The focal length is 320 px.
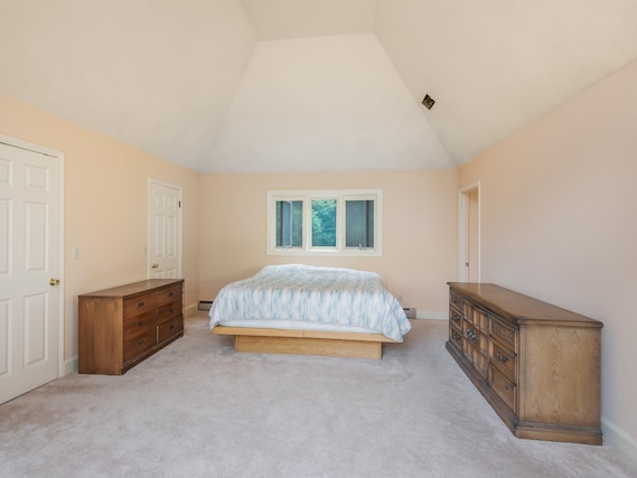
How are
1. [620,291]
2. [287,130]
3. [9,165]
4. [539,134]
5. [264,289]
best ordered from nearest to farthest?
1. [620,291]
2. [9,165]
3. [539,134]
4. [264,289]
5. [287,130]

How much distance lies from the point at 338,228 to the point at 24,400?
170 inches

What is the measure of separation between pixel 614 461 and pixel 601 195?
62.0 inches

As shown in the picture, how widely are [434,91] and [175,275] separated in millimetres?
4320

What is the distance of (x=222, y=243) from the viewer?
567cm

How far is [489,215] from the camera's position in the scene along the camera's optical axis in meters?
3.89

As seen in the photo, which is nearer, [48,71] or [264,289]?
[48,71]

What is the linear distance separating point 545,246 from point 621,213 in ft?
2.62

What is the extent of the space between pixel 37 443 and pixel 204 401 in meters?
1.01

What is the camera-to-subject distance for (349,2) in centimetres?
302

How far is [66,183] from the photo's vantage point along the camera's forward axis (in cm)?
288

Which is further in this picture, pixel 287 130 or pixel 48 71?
pixel 287 130

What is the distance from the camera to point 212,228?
5.69 m

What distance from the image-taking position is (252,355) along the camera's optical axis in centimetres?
348

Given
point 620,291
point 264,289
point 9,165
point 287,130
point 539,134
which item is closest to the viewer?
point 620,291

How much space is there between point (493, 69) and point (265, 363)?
3.38 metres

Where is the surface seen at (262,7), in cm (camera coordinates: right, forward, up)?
(-54, 307, 223)

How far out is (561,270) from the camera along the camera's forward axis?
2.52m

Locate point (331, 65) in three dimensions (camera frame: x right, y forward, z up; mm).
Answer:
(153, 3821, 2063)

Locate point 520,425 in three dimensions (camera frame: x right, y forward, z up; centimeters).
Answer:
(129, 211, -120)

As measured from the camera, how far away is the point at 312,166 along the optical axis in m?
5.40

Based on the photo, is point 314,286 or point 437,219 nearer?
point 314,286

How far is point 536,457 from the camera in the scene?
6.36 feet
